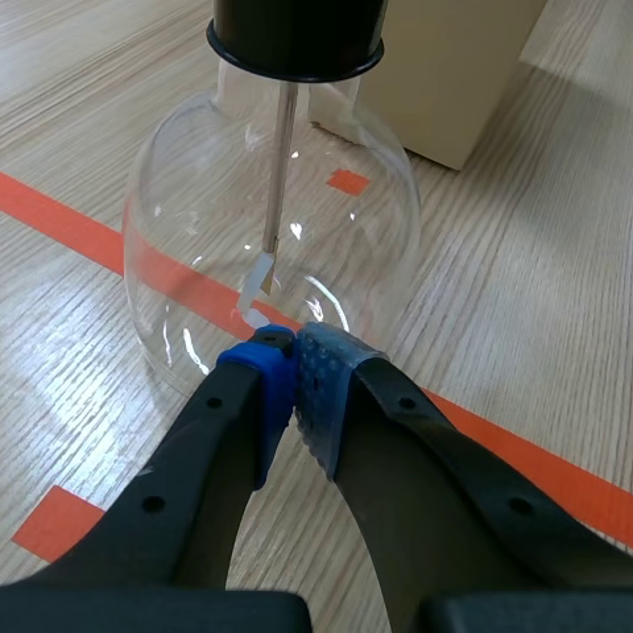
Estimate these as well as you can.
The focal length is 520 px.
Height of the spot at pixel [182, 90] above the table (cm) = 0.0
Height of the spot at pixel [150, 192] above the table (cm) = 7.5
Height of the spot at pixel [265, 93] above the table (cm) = 10.9
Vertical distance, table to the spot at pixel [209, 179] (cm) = 8.5
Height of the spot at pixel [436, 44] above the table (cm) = 5.9
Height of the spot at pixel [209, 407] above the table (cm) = 8.4
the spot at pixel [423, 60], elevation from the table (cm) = 5.0
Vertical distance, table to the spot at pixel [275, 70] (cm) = 11.4
